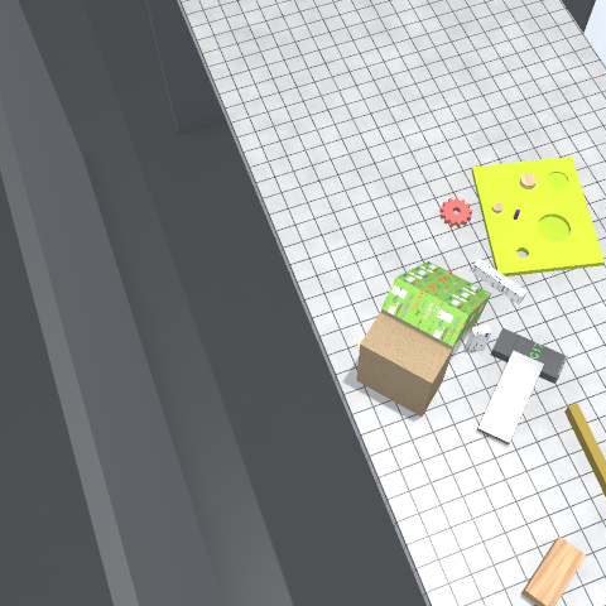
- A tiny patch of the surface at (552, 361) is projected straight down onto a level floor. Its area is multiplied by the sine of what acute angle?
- Around 90°.
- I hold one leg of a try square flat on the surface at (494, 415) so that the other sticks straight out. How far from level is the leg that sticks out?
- Around 80°.
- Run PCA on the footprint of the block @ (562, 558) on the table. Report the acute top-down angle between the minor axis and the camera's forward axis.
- Around 52°.
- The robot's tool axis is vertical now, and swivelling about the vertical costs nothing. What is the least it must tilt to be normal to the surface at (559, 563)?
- Around 0°.
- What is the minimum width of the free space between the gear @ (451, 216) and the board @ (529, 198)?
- Around 1.5cm.
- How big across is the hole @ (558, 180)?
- Around 3.1cm.
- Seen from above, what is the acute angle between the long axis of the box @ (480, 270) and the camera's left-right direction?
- Around 41°.
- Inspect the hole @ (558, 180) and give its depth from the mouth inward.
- Around 0.3cm.
